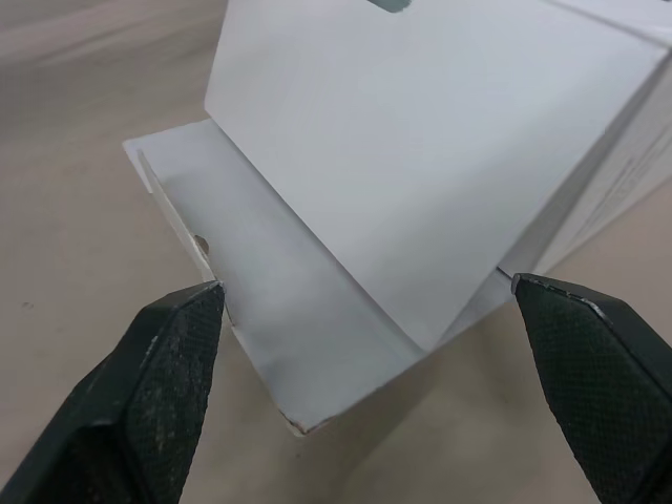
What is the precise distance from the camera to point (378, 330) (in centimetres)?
12.1

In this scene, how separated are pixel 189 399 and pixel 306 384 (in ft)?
0.149

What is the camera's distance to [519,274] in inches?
3.78

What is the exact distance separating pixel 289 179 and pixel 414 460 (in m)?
0.094

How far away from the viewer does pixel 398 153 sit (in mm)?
110

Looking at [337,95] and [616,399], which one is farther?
[337,95]

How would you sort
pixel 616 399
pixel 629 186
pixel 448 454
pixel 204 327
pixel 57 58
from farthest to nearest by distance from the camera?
pixel 57 58 > pixel 629 186 > pixel 448 454 > pixel 204 327 > pixel 616 399

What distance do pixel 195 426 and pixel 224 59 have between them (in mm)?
143

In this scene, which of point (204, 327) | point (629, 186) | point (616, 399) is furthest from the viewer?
point (629, 186)

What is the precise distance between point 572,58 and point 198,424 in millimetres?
105

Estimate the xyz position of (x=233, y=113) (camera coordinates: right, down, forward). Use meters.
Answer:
(-0.042, -0.057, 0.163)

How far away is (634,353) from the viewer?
6.3cm

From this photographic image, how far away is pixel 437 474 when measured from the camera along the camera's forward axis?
4.27 inches

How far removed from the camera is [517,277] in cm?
9.7

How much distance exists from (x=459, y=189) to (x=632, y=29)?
1.72 inches

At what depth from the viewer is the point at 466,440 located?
112 mm

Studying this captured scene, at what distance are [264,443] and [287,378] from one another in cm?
1.8

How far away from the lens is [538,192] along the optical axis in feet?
0.290

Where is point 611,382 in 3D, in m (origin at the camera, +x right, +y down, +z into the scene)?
(0.044, 0.020, 0.067)

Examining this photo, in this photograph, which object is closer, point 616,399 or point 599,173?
point 616,399

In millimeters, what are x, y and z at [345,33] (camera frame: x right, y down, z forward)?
(2, -69, 125)

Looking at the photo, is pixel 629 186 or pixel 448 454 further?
pixel 629 186

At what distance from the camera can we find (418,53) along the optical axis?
0.108 m
